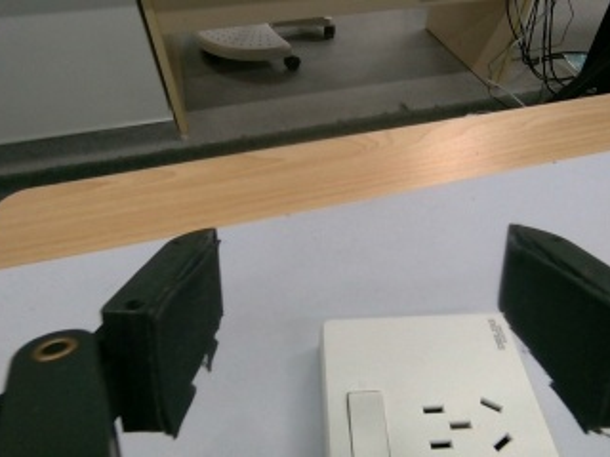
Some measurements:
### What distance is there between point (149,377) and point (94,103) (inches)? Digits only.
53.4

### What distance is there between point (248,280) and point (153,65) (inches)? Digits only.
44.8

### What distance is there between point (283,170) and point (548,80) (inches)? Digits only.
66.5

### Say which is nearer to the lens: point (248,280) or point (548,80).
point (248,280)

